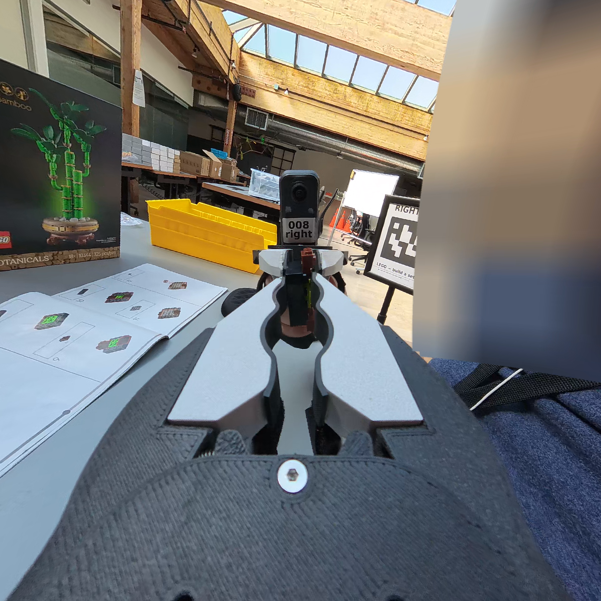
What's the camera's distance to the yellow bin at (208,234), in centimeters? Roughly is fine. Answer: About 60 centimeters.
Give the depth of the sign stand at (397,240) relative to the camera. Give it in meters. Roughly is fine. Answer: About 0.92 meters.
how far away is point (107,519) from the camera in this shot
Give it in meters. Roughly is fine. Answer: About 0.04 meters.
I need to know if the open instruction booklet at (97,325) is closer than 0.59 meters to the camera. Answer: Yep.
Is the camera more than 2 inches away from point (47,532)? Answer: Yep.
